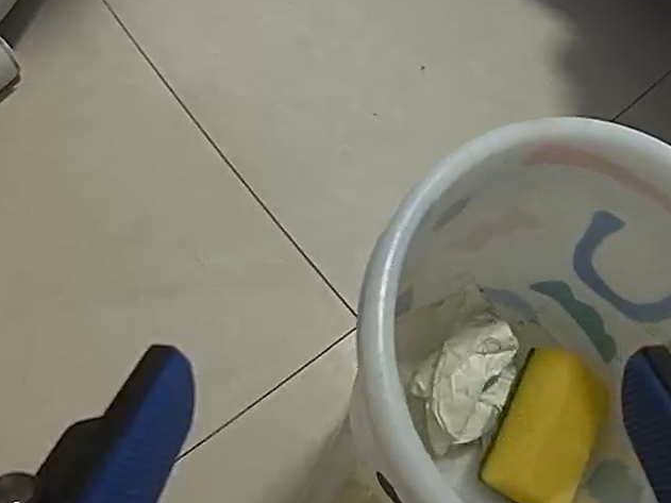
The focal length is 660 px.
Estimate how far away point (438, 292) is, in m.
0.372
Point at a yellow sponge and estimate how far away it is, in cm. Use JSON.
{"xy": [546, 443], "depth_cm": 33.5}
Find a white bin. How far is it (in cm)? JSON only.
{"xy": [583, 156], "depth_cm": 27.4}
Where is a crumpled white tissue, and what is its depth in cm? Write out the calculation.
Pixel: (466, 369)
Edges: (429, 353), (499, 414)
Apparent span = √((499 − 429)² + (414 − 353)²) = 93 px
Physical span ≈ 5.3 cm
Depth = focal length × physical span ÷ apparent span = 660 × 5.3 ÷ 93 = 37.6 cm
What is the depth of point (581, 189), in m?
0.298
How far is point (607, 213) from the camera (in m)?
0.308
